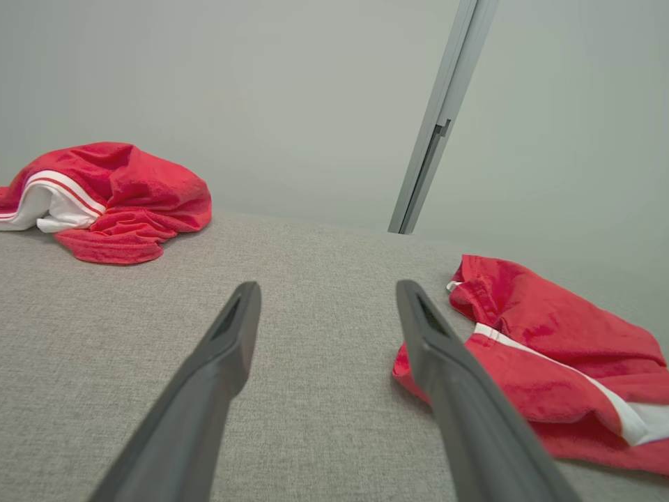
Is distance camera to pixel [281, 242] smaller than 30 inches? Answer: yep
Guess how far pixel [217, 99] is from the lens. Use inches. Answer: Approximately 25.5 inches.
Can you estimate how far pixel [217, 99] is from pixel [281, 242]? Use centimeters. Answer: approx 40.5 centimeters
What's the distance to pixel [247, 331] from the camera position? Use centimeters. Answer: Estimated at 8.6 centimeters.
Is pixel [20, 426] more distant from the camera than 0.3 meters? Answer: nope
